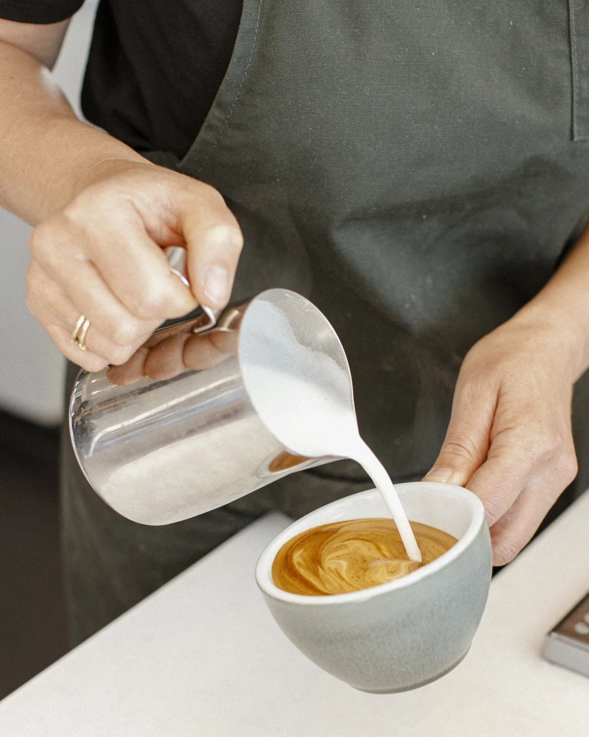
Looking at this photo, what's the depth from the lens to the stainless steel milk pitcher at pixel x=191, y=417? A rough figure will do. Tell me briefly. Looks like 51 cm.
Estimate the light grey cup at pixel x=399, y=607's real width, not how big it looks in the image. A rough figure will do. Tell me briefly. The light grey cup at pixel x=399, y=607: about 9 cm.
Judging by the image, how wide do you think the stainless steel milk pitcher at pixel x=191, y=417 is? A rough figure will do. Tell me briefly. I'd say 7 cm.
